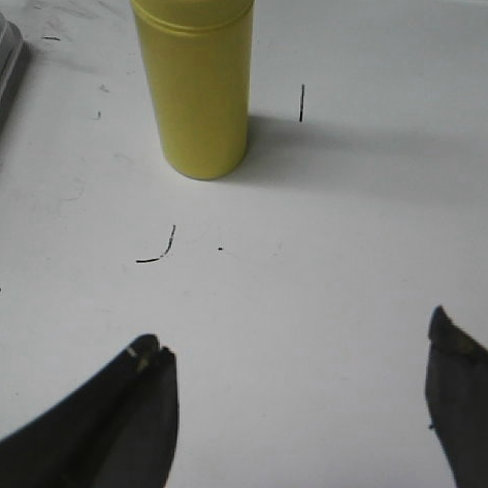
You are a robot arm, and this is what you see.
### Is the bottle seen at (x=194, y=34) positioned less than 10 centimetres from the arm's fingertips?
No.

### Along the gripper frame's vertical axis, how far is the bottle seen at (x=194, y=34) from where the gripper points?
7.2 centimetres up.

